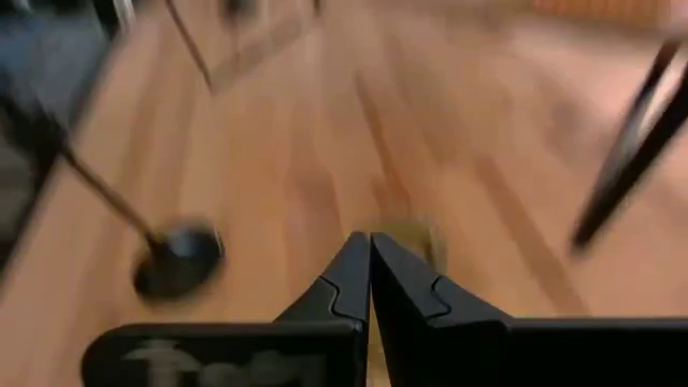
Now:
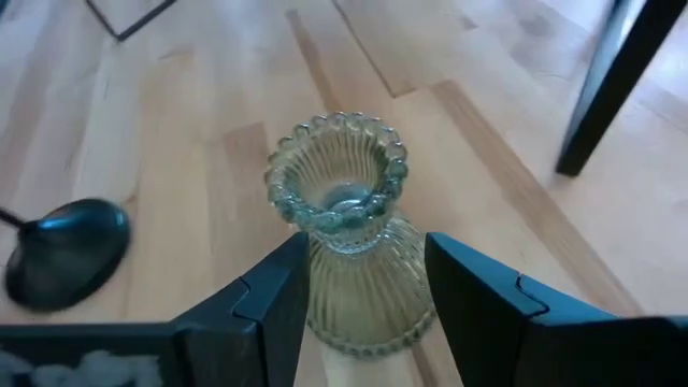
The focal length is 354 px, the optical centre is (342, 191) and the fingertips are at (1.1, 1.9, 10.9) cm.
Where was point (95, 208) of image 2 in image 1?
[201, 233]
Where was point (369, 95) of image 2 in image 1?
[419, 161]
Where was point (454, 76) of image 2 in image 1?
[491, 153]
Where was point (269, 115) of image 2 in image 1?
[334, 165]
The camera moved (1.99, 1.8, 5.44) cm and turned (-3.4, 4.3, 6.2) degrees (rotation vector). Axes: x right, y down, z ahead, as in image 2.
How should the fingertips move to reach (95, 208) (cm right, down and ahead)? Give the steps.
Match in image 1: (201, 233)
Lens distortion: small
Without the rotation = (201, 233) rotated by (3.4, -4.3, -6.2) degrees = (175, 230)
Parallax in x = 175 - 95 = 80 px
Pixels from centre = 175 - 342 = -167 px
Depth = (focal length * move right - pixels from centre * move ahead) / parallax = (354 * 1.99 - (-167) * 5.44) / 80 = (704.46 - (-908.48)) / 80 = 1612.94 / 80 = 20.2 cm
Right of the camera ≈ -14.3 cm
Down from the camera ≈ 0.9 cm
From the fingertips = (right, down, depth) - fingertips = (-14.3, 0.9, 20.2) - (1.1, 1.9, 10.9) = (-15.4, -1.0, 9.3) cm
Would the fingertips close on that exact spot? no
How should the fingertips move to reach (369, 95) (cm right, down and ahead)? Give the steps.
Match in image 1: (419, 161)
Lens distortion: small
Without the rotation = (419, 161) rotated by (3.4, -4.3, -6.2) degrees = (387, 134)
Parallax in y = 134 - 95 = 39 px
Pixels from centre = 134 - 191 = -57 px
Depth = (focal length * move down - pixels from centre * move ahead) / parallax = (354 * 1.8 - (-57) * 5.44) / 39 = (637.2 - (-310.08)) / 39 = 947.28 / 39 = 24.3 cm
Right of the camera = (x - centre x) * depth / focal length = (369 - 342) * 24.3 / 354 = 1.9 cm
Down from the camera = (y - centre y) * depth / focal length = (95 - 191) * 24.3 / 354 = -6.6 cm
From the fingertips = (right, down, depth) - fingertips = (1.9, -6.6, 24.3) - (1.1, 1.9, 10.9) = (0.8, -8.5, 13.4) cm
Would the fingertips close on that exact spot? no
